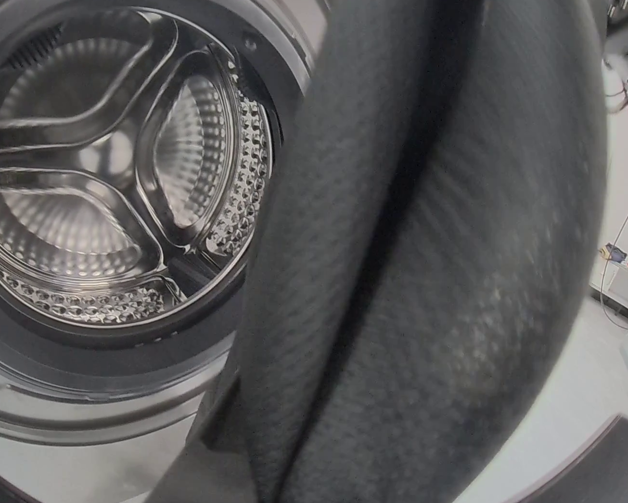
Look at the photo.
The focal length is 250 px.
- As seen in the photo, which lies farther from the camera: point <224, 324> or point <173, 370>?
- Point <224, 324>
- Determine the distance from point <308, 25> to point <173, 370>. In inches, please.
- 12.8 inches
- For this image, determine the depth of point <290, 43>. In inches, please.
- 5.7 inches
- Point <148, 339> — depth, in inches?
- 8.7 inches
